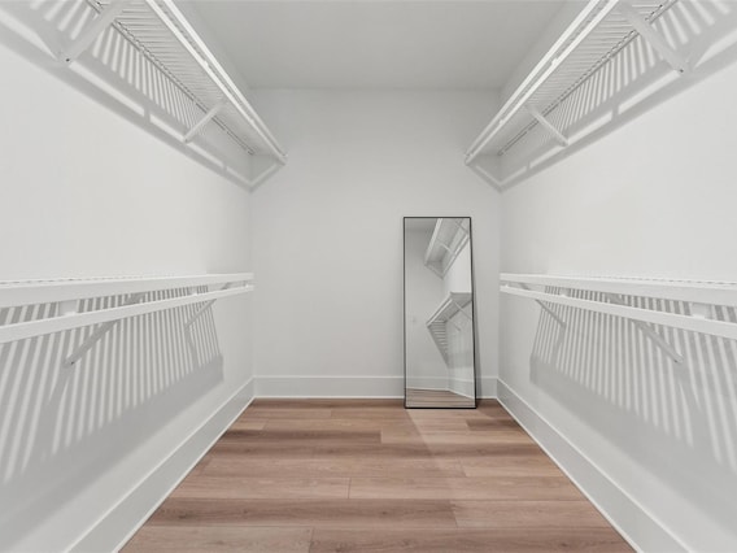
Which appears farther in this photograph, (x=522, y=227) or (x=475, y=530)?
(x=522, y=227)

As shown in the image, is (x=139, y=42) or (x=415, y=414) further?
(x=415, y=414)

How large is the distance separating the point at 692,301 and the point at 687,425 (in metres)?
0.55

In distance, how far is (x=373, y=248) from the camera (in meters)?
3.43

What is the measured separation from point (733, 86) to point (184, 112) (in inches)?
83.7

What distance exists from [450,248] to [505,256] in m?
0.40

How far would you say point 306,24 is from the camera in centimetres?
251

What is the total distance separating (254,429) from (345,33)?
2431 mm

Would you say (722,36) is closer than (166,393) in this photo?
Yes

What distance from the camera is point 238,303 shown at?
3.06 meters

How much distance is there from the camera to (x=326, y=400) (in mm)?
3384

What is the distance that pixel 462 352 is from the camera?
11.0ft

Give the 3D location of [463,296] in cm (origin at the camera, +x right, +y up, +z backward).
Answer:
(73, -15, -340)

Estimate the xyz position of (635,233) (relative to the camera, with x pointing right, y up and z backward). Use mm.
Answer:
(966, 158, -1613)

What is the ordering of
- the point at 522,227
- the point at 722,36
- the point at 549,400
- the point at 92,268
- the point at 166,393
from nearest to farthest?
the point at 722,36 → the point at 92,268 → the point at 166,393 → the point at 549,400 → the point at 522,227

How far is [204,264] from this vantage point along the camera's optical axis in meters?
2.43

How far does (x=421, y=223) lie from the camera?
3.41m

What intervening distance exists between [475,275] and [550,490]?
1.74m

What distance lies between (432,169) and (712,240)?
233 cm

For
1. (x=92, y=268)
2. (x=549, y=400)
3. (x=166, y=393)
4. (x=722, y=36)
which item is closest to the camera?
(x=722, y=36)

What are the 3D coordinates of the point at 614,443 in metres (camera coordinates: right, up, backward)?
(0.97, -0.66, -1.76)

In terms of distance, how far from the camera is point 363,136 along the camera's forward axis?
340cm

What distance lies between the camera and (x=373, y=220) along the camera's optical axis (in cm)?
343
